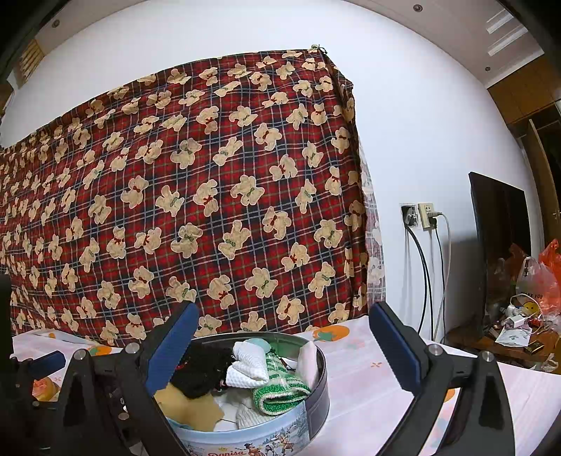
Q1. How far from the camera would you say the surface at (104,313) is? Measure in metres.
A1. 0.375 m

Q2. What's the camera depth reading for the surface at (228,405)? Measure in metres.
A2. 0.217 m

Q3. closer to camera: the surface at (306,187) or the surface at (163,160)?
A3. The surface at (163,160)

